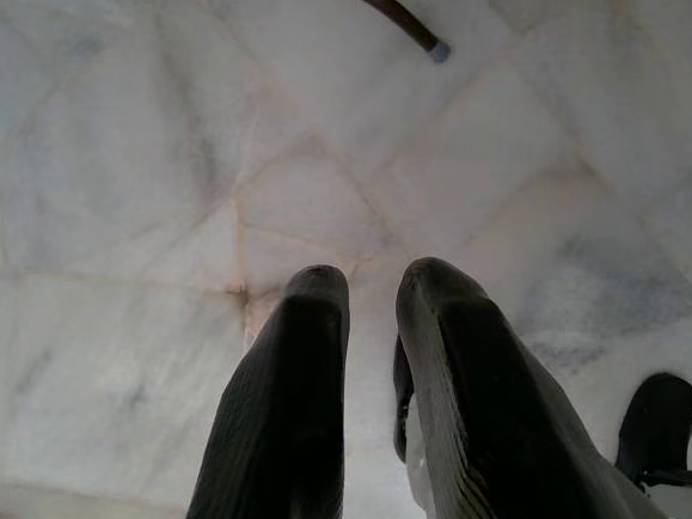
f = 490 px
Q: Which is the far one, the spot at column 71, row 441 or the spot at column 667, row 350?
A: the spot at column 71, row 441
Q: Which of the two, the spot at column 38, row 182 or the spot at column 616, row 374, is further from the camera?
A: the spot at column 38, row 182
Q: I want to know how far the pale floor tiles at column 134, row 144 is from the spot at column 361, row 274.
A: approx. 39.7 cm
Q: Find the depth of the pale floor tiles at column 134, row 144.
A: approx. 72.8 cm
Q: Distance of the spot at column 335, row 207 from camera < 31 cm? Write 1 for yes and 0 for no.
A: 0
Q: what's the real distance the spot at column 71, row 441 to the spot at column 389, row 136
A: approx. 65.2 cm
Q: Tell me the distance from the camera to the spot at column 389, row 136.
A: approx. 67.1 cm
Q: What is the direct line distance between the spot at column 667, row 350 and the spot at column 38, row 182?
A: approx. 93.9 cm
